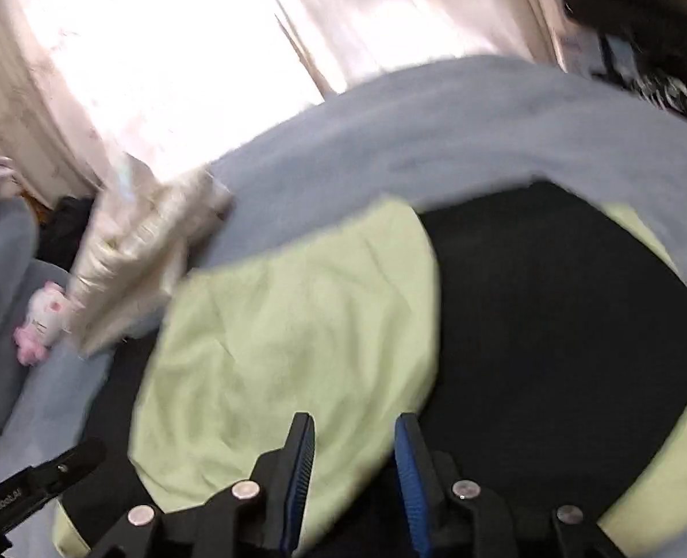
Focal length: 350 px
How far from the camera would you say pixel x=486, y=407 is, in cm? 16.2 cm
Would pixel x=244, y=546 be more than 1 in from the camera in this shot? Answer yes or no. yes
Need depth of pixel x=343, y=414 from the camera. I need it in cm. 18.0 cm
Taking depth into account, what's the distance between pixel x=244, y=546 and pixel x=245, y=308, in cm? 25.1 cm
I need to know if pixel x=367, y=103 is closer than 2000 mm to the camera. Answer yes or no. yes
